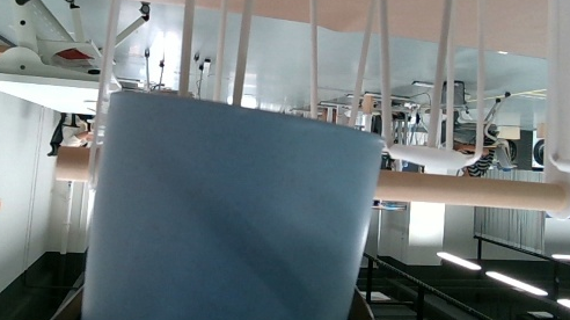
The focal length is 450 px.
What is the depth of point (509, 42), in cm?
54.2
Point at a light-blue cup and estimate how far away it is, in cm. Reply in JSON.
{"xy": [225, 240], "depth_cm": 10.9}
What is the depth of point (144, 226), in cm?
11.3
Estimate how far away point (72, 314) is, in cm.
12.9
